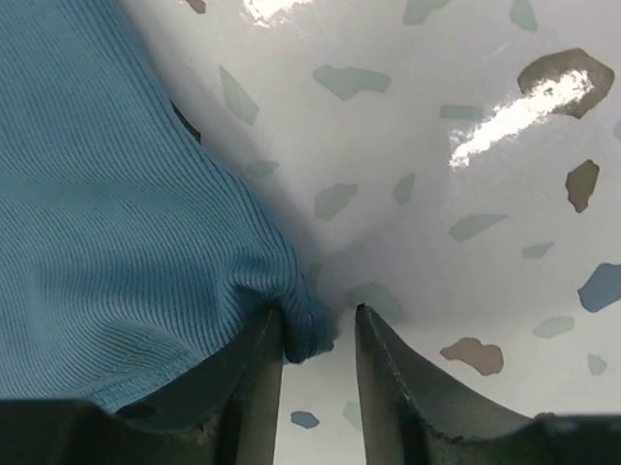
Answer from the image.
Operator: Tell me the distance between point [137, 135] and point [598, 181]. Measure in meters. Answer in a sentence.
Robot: As the crow flies, point [137, 135] to point [598, 181] is 0.117 meters.
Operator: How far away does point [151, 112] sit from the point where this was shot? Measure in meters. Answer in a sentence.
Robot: The distance from the camera to point [151, 112] is 0.126 meters.
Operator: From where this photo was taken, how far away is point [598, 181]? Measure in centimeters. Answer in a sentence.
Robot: In camera coordinates, point [598, 181] has a depth of 12.5 centimeters.
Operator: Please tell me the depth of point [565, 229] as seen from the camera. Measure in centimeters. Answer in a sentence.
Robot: Point [565, 229] appears at a camera distance of 13.1 centimeters.
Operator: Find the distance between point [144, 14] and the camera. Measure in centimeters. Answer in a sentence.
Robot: The estimated depth of point [144, 14] from the camera is 12.5 centimeters.
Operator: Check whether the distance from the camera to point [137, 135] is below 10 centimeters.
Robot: no
